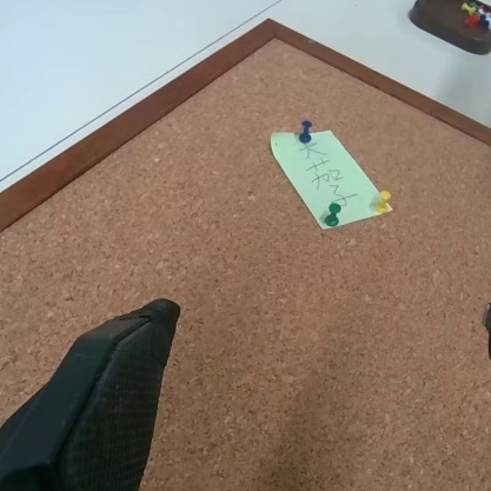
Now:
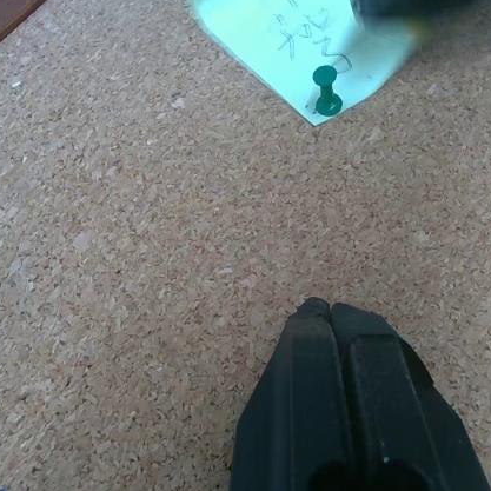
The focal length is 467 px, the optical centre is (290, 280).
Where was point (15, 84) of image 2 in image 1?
[156, 160]
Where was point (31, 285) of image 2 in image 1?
[168, 276]
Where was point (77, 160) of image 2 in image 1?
[194, 215]
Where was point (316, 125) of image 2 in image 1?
[323, 229]
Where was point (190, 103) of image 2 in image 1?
[258, 199]
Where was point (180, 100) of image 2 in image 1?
[253, 196]
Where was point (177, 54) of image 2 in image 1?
[251, 168]
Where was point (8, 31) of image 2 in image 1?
[150, 124]
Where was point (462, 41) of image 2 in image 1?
[402, 204]
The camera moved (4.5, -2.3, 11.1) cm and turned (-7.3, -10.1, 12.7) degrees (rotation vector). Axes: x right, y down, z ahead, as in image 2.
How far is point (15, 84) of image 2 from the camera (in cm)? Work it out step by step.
In image 1: (156, 160)
Lens distortion: too large to triangulate
Depth by eye ≈ 15.4 cm
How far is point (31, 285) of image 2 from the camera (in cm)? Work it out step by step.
In image 1: (168, 276)
Lens distortion: small
With the camera's turn undone = (168, 276) rotated by (7.3, 10.1, -12.7) degrees = (247, 235)
Parallax in x = 247 − 31 = 216 px
Pixels from centre = 247 − 290 = -43 px
Depth = (focal length × move right − pixels from centre × move ahead) / parallax = (467 × 4.5 − (-43) × 11.1) / 216 = (2101.5 − (-477.3)) / 216 = 2578.8 / 216 = 11.9 cm
